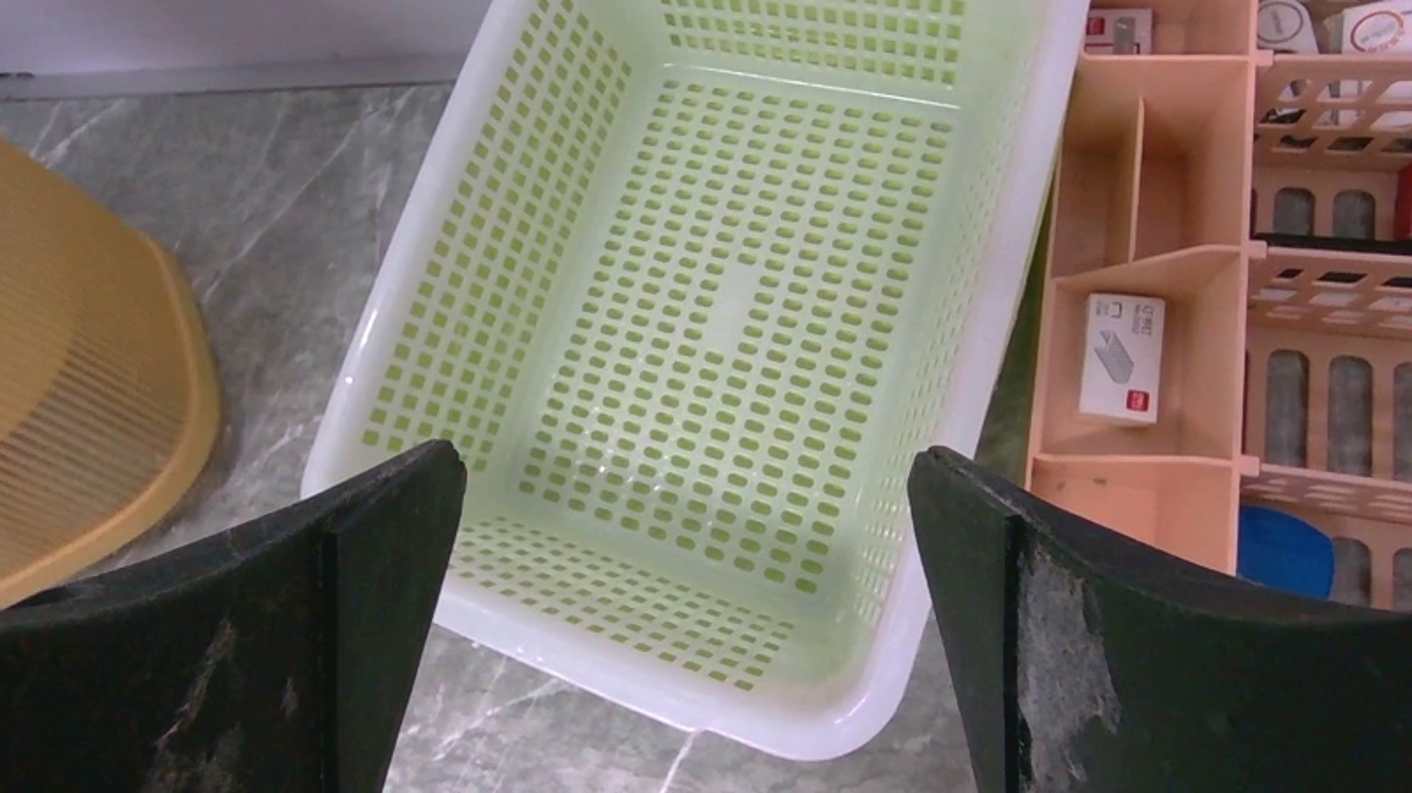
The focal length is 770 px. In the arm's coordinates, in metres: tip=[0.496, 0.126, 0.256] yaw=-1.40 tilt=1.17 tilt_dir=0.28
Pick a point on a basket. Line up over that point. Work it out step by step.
Basket: pixel (686, 318)
Going straight down, the gripper lands at: (826, 537)
Gap right in the image ~ -0.069 m
Gap up in the image ~ 0.116 m
Image right, in the arm's axes = (cos(yaw), sin(yaw)) = (cos(-1.40), sin(-1.40)) = (0.170, -0.985)
Image up, in the arm's axes = (-sin(yaw), cos(yaw)) = (0.985, 0.170)
Move = gap right * image right + gap up * image up = -0.069 * (0.170, -0.985) + 0.116 * (0.985, 0.170) = (0.103, 0.088) m
New position = tip + move = (0.496, 0.126) + (0.103, 0.088) = (0.599, 0.214) m
Distance to move = sqrt(0.103**2 + 0.088**2) = 0.135 m
Lined up already (within 0.02 m)? 0.135 >= 0.02, so no
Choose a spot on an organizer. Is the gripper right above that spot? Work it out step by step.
Organizer: pixel (1220, 148)
Going straight down, the gripper lands at: (826, 537)
Gap right in the image ~ 0.176 m
Gap up in the image ~ 0.147 m
Image right, in the arm's axes = (cos(yaw), sin(yaw)) = (cos(-1.40), sin(-1.40)) = (0.170, -0.985)
Image up, in the arm's axes = (-sin(yaw), cos(yaw)) = (0.985, 0.170)
Move = gap right * image right + gap up * image up = 0.176 * (0.170, -0.985) + 0.147 * (0.985, 0.170) = (0.175, -0.148) m
New position = tip + move = (0.496, 0.126) + (0.175, -0.148) = (0.671, -0.022) m
Distance to move = sqrt(0.175**2 + (-0.148)**2) = 0.229 m
Lined up (within 0.02 m)? 0.229 >= 0.02, so no
